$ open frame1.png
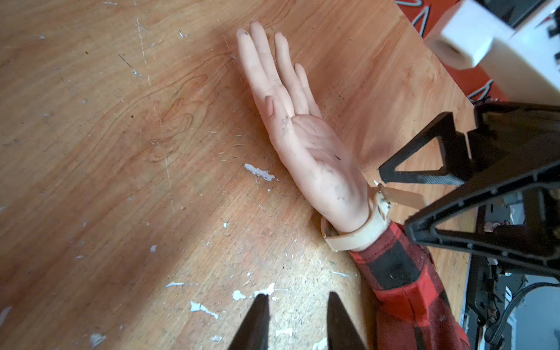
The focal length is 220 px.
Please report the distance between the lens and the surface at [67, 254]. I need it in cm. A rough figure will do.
It's about 14 centimetres away.
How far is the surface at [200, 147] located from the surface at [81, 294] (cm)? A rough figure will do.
It comes to 11 centimetres.
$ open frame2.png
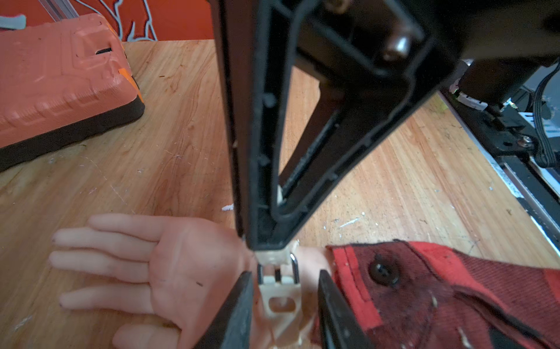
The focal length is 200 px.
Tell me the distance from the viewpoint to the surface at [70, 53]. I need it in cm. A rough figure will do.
Roughly 28 centimetres.
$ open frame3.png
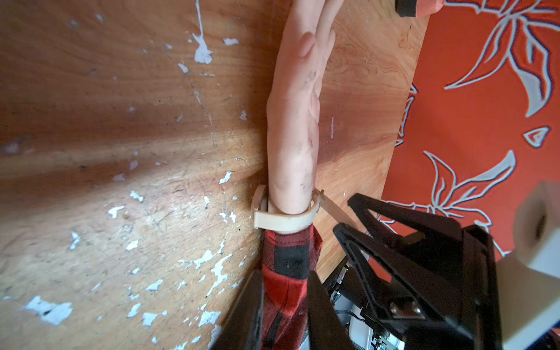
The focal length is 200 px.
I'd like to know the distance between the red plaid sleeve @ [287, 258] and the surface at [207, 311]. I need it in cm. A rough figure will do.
About 8 centimetres apart.
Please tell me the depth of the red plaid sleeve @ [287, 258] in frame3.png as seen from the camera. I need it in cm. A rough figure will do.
It's 17 centimetres away.
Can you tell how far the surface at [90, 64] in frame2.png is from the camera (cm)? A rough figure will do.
About 26 centimetres from the camera.
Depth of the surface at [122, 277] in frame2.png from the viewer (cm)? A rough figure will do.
14 centimetres.
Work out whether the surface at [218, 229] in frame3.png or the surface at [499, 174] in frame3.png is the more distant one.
The more distant is the surface at [499, 174] in frame3.png.
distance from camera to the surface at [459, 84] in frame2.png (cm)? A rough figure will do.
28 centimetres or so.
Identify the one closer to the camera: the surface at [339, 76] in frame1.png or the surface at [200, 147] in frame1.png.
the surface at [200, 147] in frame1.png
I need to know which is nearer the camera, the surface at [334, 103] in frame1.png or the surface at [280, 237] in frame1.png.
That's the surface at [280, 237] in frame1.png.
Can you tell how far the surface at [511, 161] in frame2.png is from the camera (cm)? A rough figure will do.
Somewhere near 23 centimetres.
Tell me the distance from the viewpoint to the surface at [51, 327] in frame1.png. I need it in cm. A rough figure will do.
Roughly 13 centimetres.
